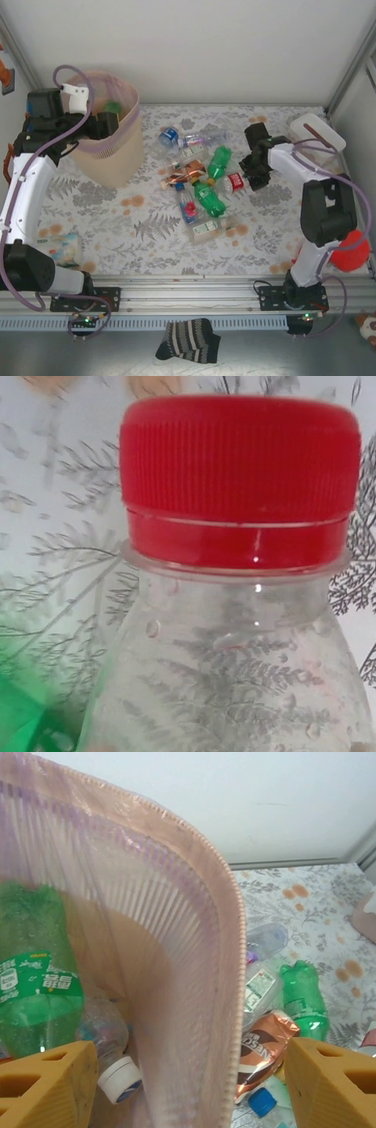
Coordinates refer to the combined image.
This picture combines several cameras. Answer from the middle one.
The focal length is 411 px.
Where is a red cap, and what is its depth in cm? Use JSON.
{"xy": [239, 467], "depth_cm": 6.0}
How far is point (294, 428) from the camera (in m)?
0.059
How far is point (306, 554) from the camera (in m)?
0.068
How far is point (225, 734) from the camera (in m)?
0.067
